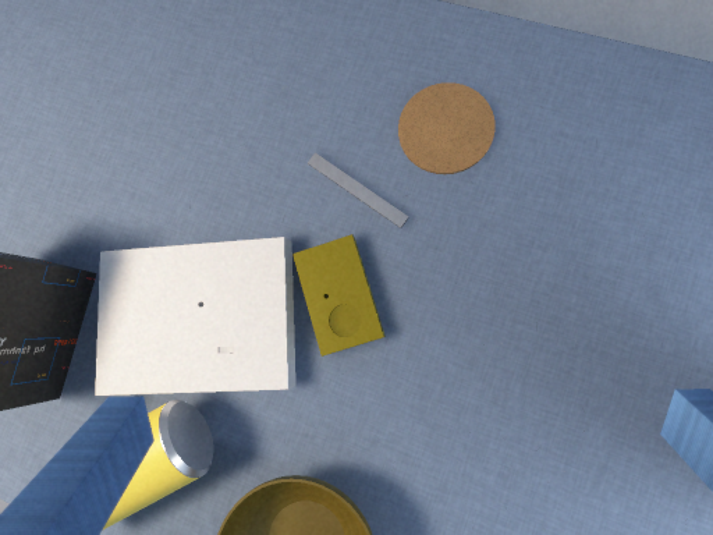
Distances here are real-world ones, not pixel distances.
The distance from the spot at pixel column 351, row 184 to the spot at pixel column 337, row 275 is 3.4in.
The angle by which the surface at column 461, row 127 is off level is 0°.
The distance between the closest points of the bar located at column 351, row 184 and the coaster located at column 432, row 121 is 1.7in.
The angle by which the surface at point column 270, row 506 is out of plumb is 55°.
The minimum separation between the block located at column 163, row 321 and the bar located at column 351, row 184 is 2.7in.
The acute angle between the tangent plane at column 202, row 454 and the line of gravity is 0°.
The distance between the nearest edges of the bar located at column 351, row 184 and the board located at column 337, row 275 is 1.2in.
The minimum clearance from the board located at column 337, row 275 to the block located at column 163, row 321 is 0.2in.
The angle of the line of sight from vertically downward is 11°.
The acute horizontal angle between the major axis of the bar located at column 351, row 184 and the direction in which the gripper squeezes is 38°.
